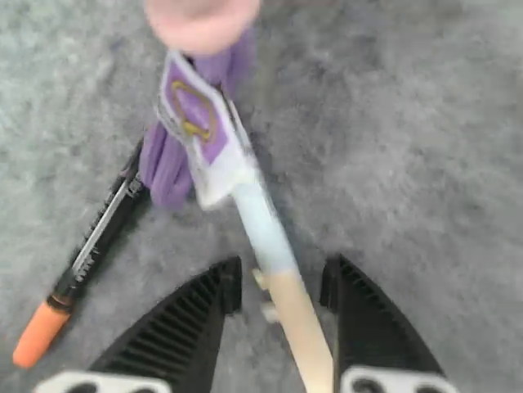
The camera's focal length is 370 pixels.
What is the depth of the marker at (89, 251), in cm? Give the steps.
True size ≈ 8.0 cm
Edge pixels: (20, 367), (136, 176)
Apparent size = √((136 − 20)² + (367 − 176)²) = 223 px
Depth = focal length × true size ÷ apparent size = 370 × 8.0 ÷ 223 = 13.3 cm
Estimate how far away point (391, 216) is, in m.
0.13
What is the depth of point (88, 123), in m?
0.14
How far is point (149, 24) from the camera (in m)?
0.14
